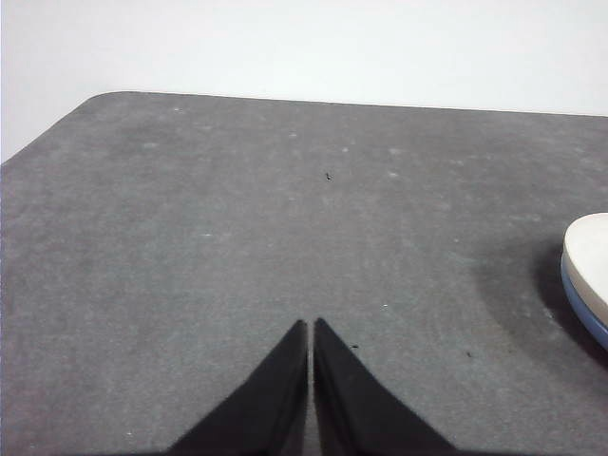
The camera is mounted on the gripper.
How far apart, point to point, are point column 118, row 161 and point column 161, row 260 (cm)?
19.5 centimetres
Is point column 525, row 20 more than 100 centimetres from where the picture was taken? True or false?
False
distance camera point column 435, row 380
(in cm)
25.6 centimetres
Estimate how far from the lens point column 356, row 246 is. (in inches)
14.4 inches
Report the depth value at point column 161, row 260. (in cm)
33.2 centimetres
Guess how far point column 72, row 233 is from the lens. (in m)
0.354 metres
